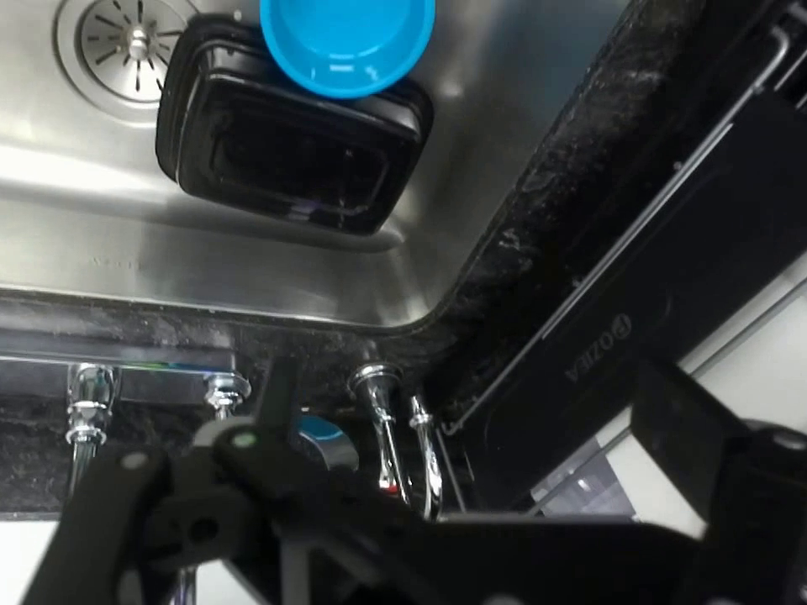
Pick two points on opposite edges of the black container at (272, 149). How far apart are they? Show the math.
Physical size ≈ 20.4 cm
Edge pixels: (163, 89), (408, 177)
Size in pixels = √((408 - 163)² + (177 - 89)²) = 260 px
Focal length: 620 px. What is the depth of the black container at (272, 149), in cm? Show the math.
Distance from the camera = focal length · physical size / size in pixels = 620 · 20.4 / 260 = 48.6 cm
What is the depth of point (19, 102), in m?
0.472
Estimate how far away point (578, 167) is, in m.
0.421
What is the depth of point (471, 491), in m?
0.503
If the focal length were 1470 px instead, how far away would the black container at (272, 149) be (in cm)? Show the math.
Distance from the camera = focal length · physical size / size in pixels = 1470 · 20.4 / 260 = 115.3 cm
